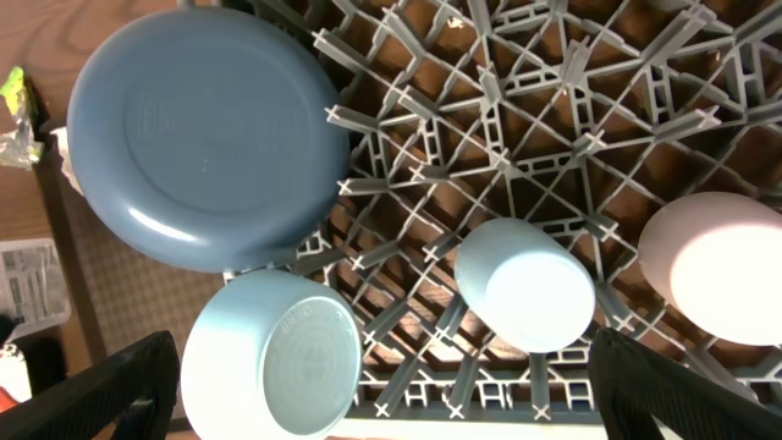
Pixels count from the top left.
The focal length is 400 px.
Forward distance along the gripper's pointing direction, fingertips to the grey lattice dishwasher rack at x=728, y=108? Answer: 197 millimeters
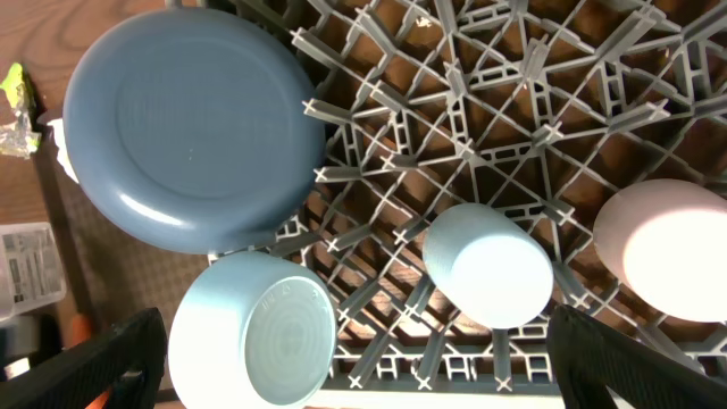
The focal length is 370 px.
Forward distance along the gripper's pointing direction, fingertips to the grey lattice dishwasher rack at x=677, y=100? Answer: 197 millimeters
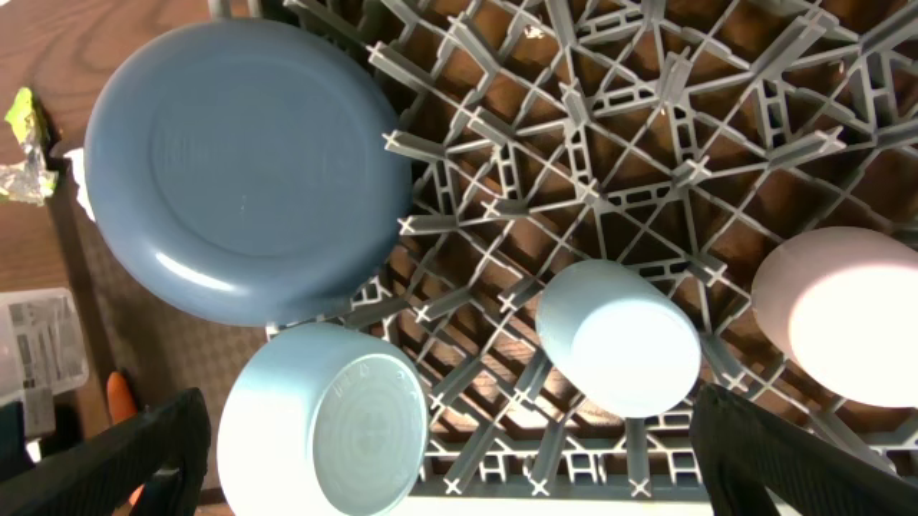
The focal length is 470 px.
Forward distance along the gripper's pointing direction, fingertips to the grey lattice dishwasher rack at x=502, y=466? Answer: 183 millimeters
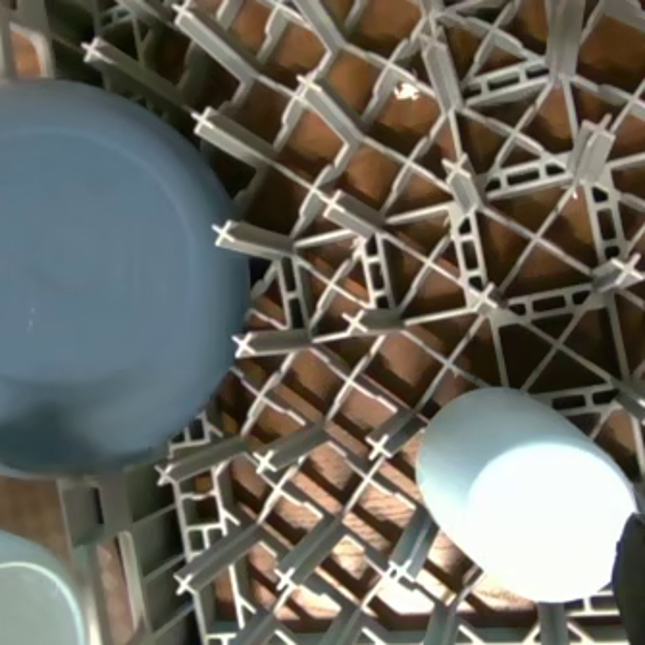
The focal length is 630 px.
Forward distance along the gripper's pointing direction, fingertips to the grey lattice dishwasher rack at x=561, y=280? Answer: 227 millimeters
